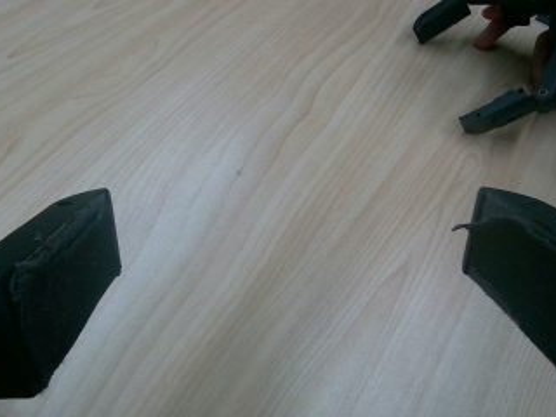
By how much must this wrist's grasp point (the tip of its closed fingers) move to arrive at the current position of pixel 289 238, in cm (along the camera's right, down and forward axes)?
(0.1, 1.0, 10.6)

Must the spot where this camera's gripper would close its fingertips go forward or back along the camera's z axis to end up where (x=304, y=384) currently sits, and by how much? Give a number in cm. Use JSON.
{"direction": "forward", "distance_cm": 7.0}

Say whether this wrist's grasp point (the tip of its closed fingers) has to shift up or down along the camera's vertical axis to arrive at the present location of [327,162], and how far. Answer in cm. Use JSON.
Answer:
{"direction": "up", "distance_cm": 3.8}

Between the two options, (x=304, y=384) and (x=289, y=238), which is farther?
(x=289, y=238)

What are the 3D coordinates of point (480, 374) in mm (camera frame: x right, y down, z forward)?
(105, 86, 198)

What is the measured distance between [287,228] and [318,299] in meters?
0.045

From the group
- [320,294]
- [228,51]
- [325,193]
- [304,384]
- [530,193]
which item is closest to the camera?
[304,384]

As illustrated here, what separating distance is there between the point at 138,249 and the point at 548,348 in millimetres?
184

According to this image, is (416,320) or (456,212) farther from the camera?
(456,212)

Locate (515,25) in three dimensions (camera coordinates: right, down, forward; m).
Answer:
(0.190, -0.147, 0.307)

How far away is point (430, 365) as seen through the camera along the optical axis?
0.197 m

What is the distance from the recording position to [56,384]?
0.169 m

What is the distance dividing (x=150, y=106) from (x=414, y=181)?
0.183m

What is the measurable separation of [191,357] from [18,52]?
24.3 cm

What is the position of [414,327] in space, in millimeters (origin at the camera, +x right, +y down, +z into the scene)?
(73, 64, 205)

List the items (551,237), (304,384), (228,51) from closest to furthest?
(551,237)
(304,384)
(228,51)

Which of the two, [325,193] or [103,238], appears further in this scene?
[325,193]

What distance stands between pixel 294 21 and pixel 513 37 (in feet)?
0.658

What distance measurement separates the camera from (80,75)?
256 millimetres

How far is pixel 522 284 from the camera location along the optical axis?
0.076 meters

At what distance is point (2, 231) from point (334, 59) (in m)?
0.253

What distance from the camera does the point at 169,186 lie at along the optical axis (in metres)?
0.225

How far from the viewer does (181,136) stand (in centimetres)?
24.3

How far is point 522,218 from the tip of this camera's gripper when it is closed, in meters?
0.057

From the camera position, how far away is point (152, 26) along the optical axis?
0.288 metres

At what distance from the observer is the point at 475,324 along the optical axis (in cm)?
21.1

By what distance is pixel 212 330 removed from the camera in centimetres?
19.0
